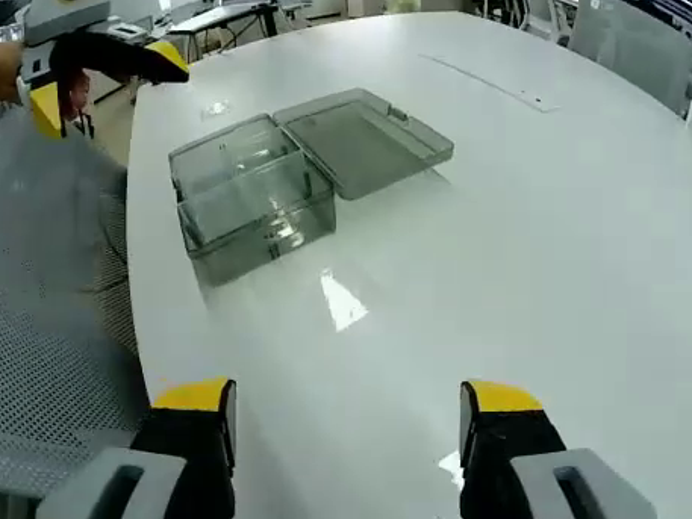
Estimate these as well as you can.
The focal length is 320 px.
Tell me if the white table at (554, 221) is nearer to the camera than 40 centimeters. yes
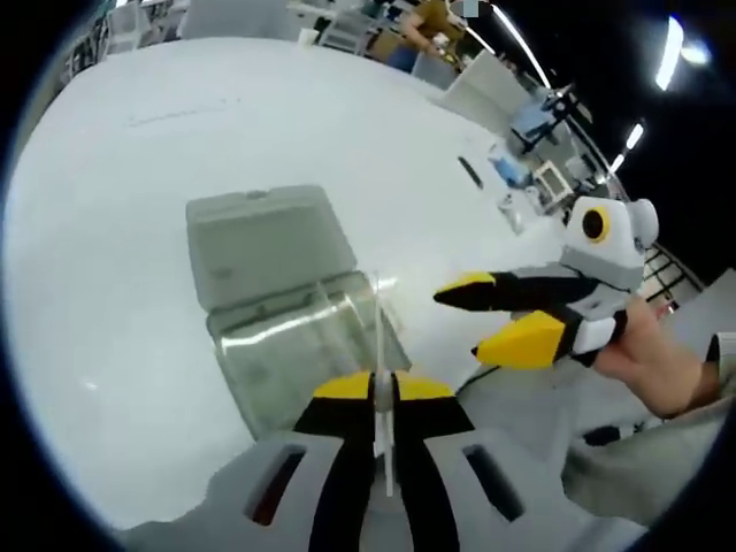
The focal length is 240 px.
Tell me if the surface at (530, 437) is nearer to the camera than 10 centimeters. no
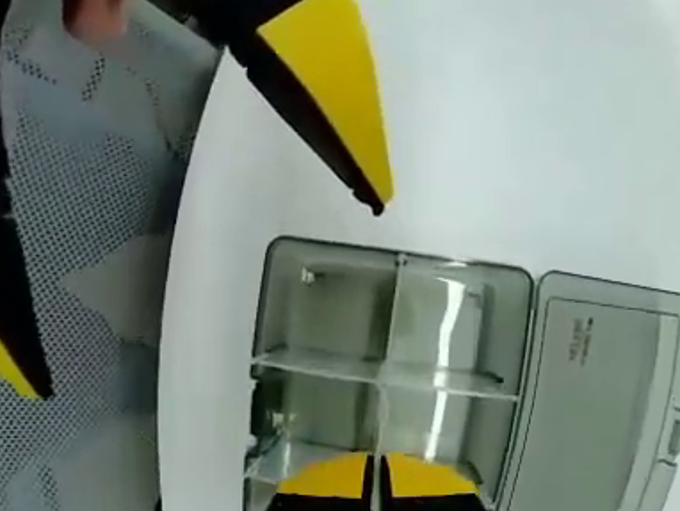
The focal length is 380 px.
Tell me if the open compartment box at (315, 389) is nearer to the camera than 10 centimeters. no
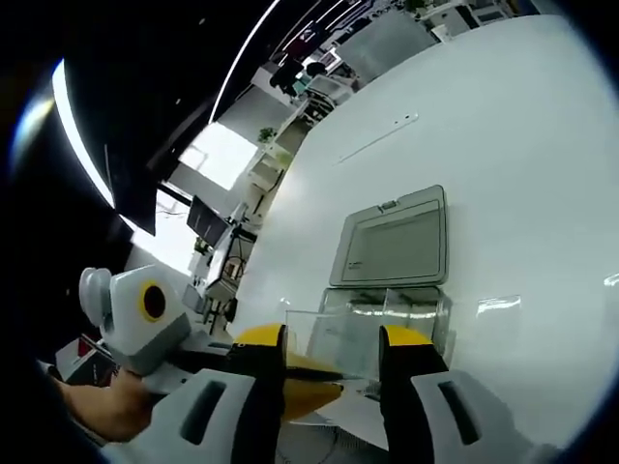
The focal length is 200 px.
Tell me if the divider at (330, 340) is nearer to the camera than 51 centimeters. yes
